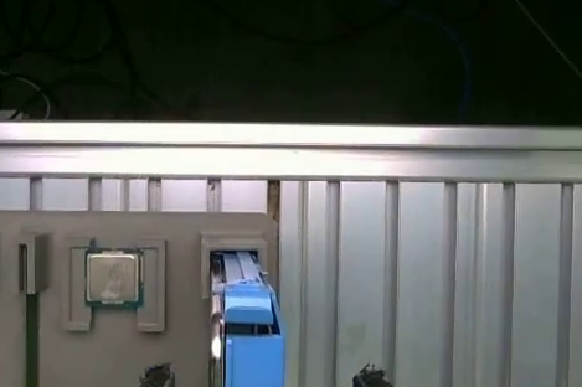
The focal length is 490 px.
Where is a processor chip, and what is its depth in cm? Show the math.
Location: (112, 279)
Opposite edges: (114, 249), (114, 305)
Apparent span = 305 - 249 = 56 px
Real span: about 3.6 cm
Depth = focal length * real span / apparent span = 490 * 3.6 / 56 = 31.5 cm
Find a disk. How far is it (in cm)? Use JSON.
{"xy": [246, 360], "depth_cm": 17.0}
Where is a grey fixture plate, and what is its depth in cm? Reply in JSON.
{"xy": [61, 380], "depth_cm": 32.1}
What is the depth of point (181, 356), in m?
0.320
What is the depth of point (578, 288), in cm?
33.1
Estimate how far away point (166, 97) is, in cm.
116.0
